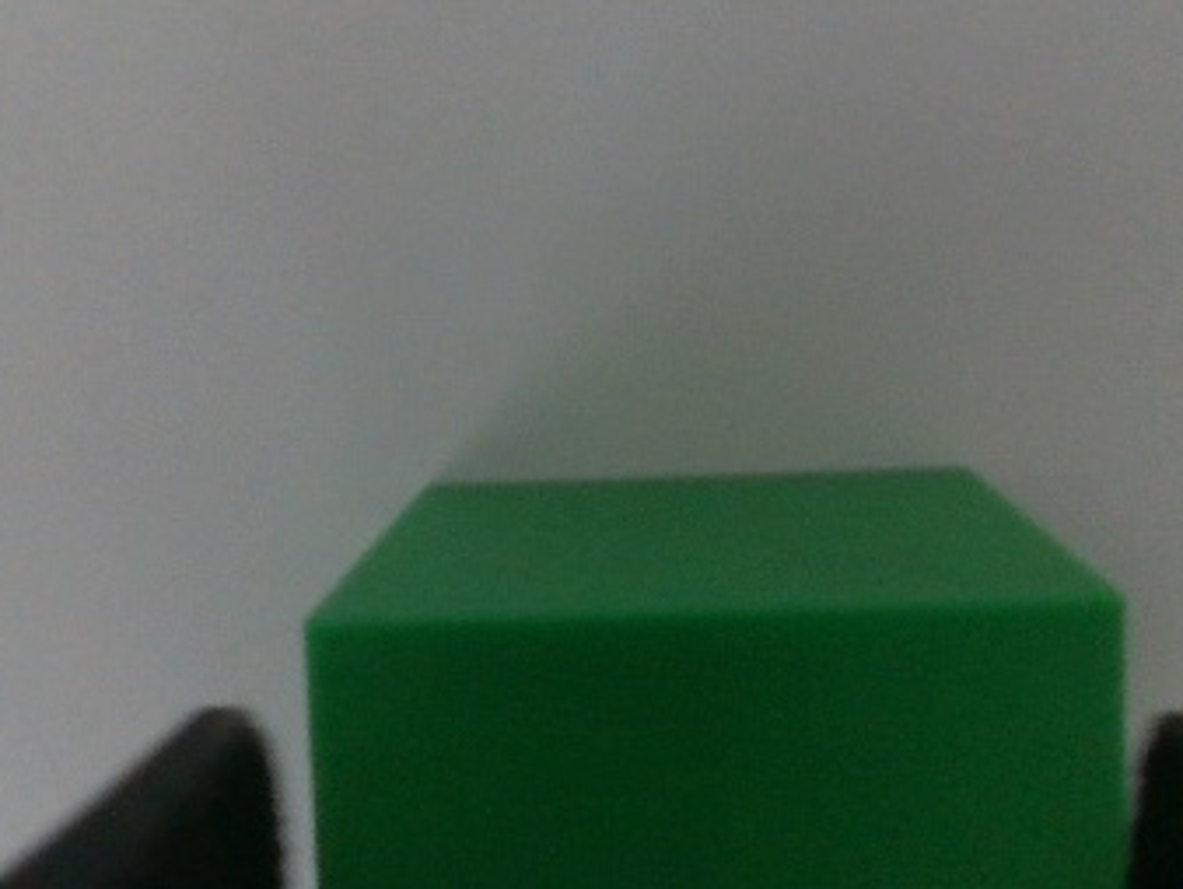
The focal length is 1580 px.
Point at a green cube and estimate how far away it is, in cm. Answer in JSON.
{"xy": [715, 705], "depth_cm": 10.6}
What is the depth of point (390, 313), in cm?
15.6
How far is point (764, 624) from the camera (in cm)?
10.6
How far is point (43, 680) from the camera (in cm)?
16.0
